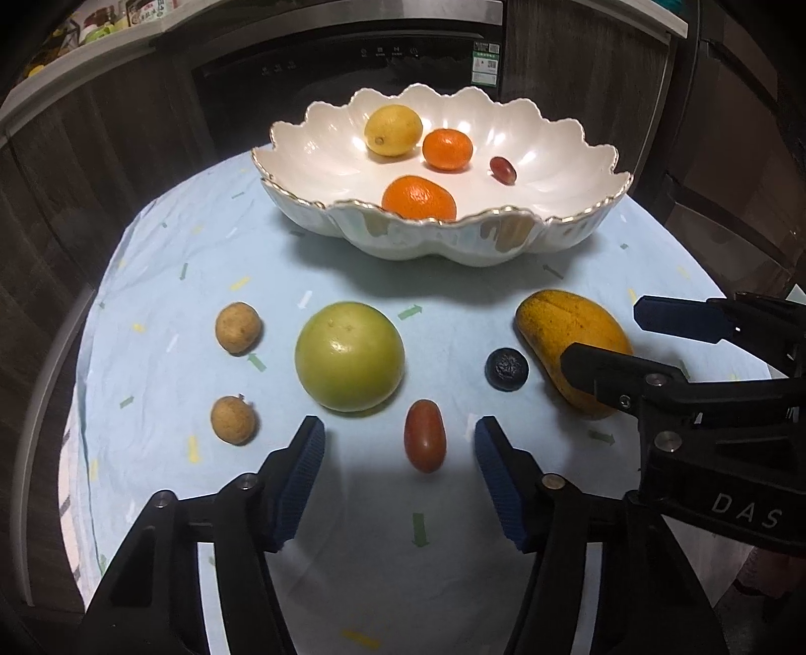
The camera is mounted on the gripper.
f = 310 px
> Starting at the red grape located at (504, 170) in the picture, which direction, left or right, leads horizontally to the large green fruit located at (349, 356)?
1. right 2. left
2
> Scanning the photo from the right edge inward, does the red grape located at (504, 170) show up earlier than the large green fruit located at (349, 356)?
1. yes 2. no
1
